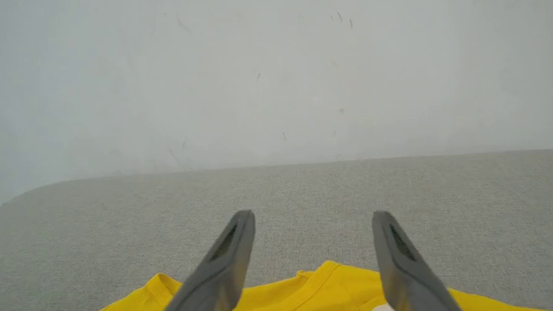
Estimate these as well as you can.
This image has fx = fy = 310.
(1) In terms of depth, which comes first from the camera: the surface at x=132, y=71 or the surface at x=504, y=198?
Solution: surface at x=504, y=198
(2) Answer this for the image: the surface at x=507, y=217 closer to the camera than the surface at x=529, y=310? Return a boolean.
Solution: false
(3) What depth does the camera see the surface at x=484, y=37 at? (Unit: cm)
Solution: 50.0
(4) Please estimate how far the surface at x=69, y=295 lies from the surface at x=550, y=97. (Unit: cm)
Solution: 80.1
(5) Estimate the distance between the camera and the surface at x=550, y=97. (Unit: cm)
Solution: 52.3
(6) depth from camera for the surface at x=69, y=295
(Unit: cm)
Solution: 32.7
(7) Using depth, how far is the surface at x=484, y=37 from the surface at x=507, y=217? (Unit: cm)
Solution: 35.1
